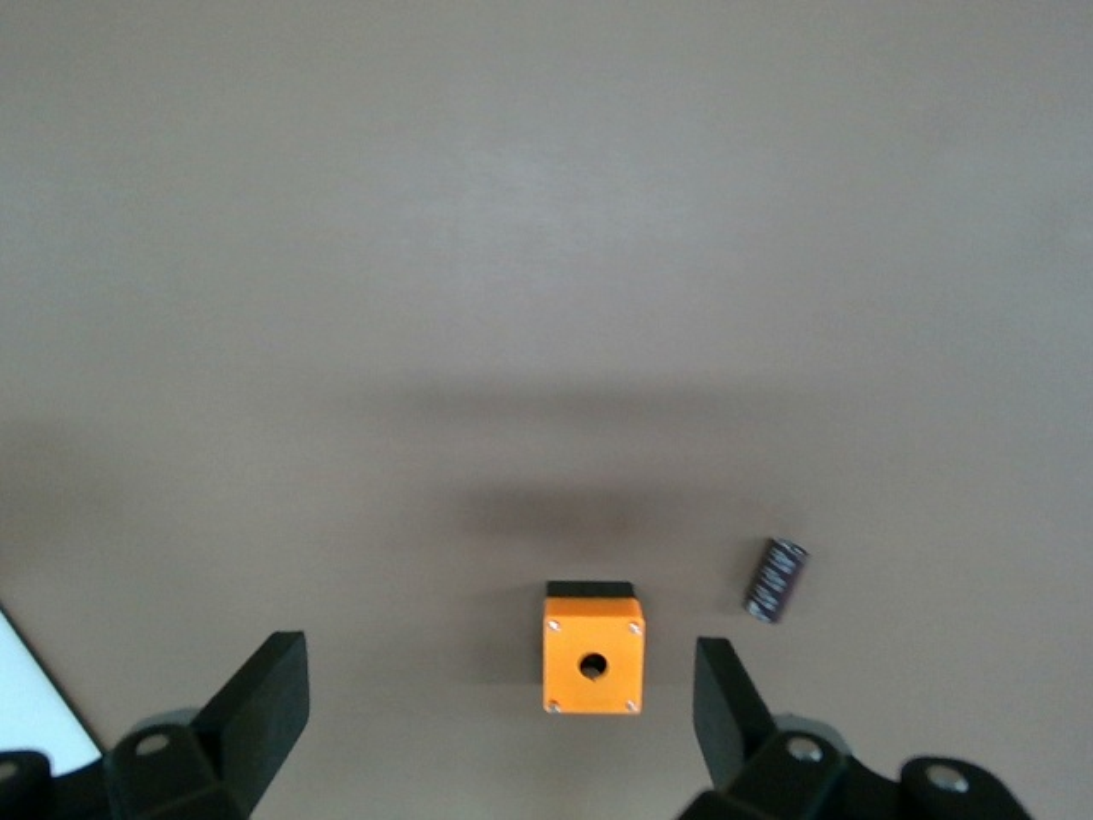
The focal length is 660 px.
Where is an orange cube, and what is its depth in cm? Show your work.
Position in the image: (593, 651)
Endpoints: (594, 585), (594, 714)
Span in the image = 714 - 585 = 129 px
True span ≈ 9.4 cm
Depth = focal length × true span / span in the image = 660 × 9.4 / 129 = 48.1 cm
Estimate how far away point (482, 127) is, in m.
0.47
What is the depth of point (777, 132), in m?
0.47
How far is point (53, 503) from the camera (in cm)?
52.7
